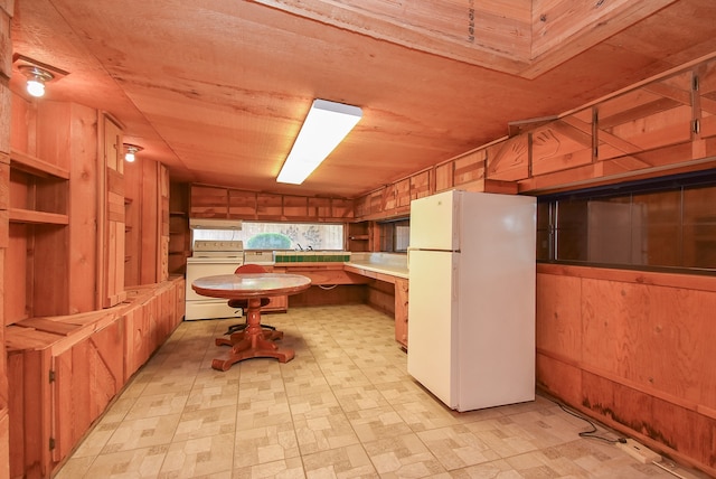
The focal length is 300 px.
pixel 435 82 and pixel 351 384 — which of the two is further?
pixel 351 384

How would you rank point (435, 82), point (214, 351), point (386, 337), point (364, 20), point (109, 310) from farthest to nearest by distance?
1. point (386, 337)
2. point (214, 351)
3. point (109, 310)
4. point (435, 82)
5. point (364, 20)

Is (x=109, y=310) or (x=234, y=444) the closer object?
(x=234, y=444)

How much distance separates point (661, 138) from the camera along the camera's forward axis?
1636mm

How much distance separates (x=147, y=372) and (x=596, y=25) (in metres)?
4.02

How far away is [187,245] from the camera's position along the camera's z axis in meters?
5.25

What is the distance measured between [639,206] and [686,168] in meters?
0.44

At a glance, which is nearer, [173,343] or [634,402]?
[634,402]

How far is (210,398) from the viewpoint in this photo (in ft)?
7.92

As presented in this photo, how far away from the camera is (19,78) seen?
1.77 m

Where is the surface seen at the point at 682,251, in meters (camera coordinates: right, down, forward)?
(1.97, 0.07, 1.84)

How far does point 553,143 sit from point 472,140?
0.71 m

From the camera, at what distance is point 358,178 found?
4.45 metres

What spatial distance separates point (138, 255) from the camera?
3.62 metres

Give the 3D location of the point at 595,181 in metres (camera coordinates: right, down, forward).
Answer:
(1.66, -0.40, 2.12)

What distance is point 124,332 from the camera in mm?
2412

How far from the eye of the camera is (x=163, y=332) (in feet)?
11.7

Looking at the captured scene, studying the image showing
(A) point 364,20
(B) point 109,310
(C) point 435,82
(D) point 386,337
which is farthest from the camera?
(D) point 386,337

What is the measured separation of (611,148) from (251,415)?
2967mm

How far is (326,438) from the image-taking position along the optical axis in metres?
1.94

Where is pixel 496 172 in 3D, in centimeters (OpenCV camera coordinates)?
(124, -60, 272)

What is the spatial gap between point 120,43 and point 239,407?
2.37m

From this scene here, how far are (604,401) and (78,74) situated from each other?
3.95 metres
